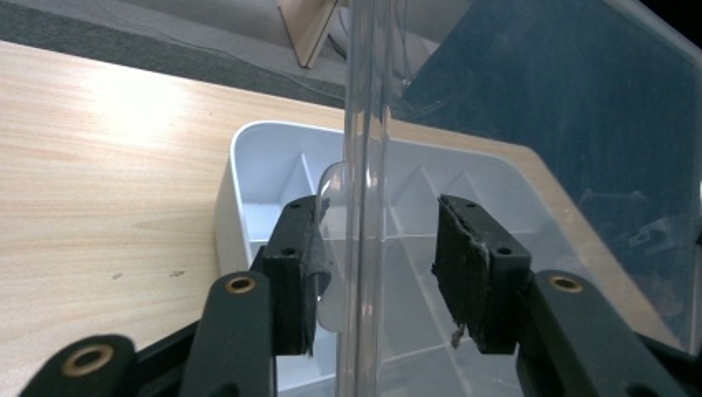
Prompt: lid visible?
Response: Yes.

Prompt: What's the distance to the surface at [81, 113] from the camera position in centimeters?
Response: 26.5

